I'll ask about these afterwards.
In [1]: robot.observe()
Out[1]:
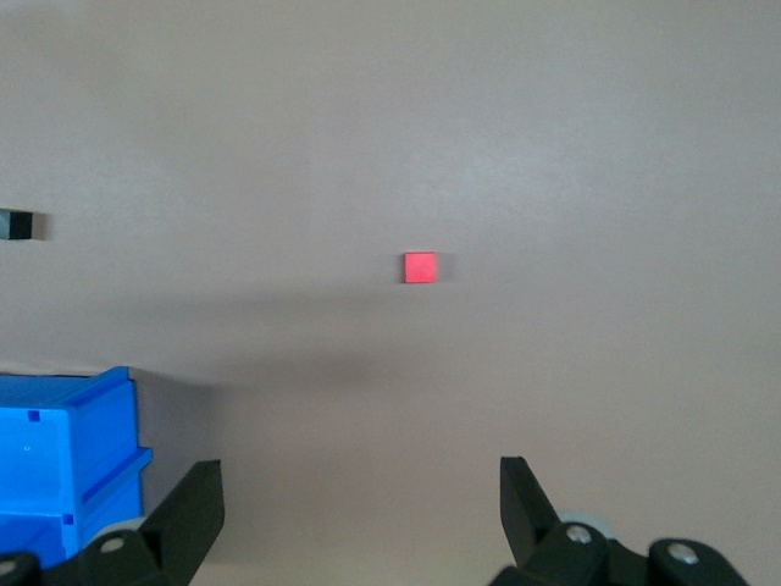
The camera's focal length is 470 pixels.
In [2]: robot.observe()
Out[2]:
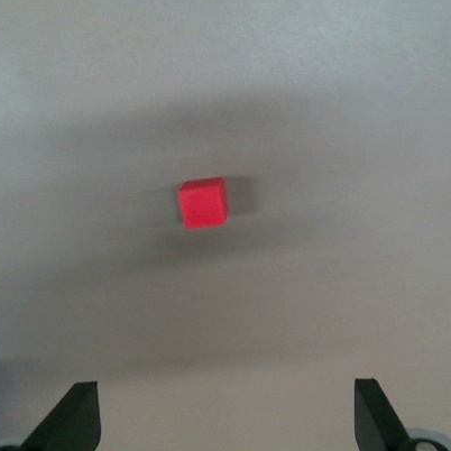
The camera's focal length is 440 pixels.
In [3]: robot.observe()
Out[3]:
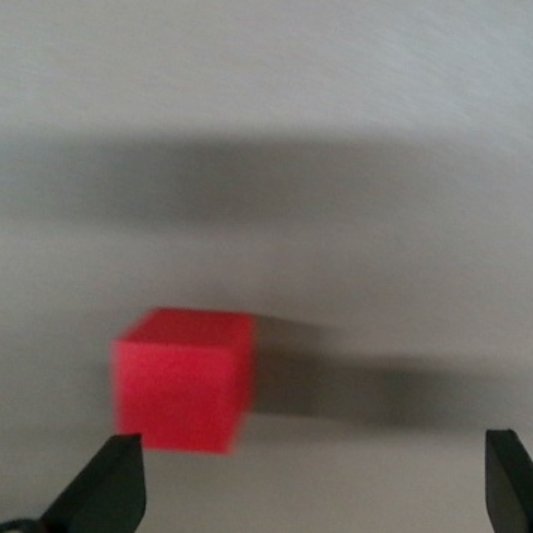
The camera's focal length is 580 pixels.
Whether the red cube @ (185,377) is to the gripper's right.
no
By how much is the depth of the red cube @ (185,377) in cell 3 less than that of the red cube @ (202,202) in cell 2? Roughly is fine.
0.19 meters
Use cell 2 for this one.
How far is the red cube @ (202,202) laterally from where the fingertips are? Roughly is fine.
0.03 meters to the left
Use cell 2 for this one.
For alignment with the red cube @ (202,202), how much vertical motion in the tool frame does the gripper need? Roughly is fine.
0.06 meters up
